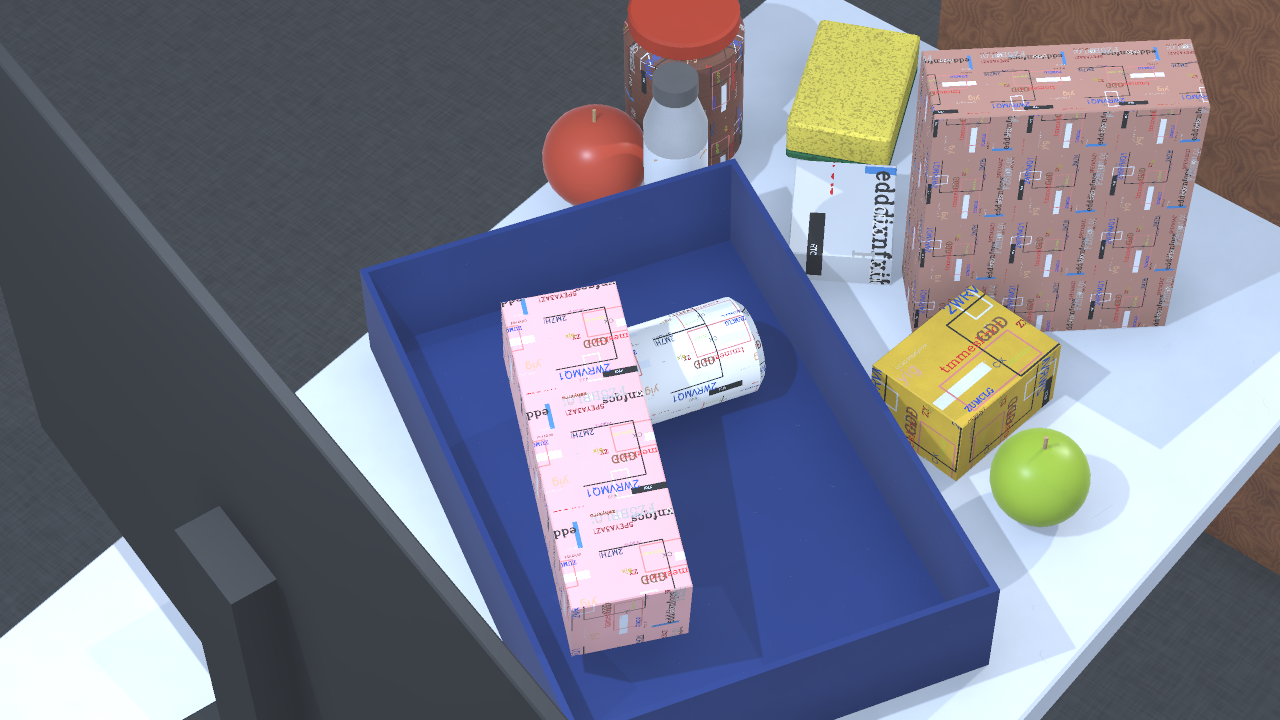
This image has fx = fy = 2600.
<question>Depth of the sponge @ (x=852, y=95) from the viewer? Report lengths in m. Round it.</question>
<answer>1.8</answer>
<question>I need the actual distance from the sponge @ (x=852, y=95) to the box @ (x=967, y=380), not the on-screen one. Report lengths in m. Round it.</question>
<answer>0.3</answer>
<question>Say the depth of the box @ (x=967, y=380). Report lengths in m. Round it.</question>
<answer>1.6</answer>
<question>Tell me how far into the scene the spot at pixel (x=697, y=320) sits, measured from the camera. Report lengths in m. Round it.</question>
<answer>1.6</answer>
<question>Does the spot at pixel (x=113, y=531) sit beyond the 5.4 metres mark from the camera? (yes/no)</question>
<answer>no</answer>
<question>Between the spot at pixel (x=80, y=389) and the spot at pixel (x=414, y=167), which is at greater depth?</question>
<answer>spot at pixel (x=414, y=167)</answer>
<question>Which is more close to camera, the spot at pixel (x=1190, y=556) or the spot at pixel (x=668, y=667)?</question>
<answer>spot at pixel (x=668, y=667)</answer>
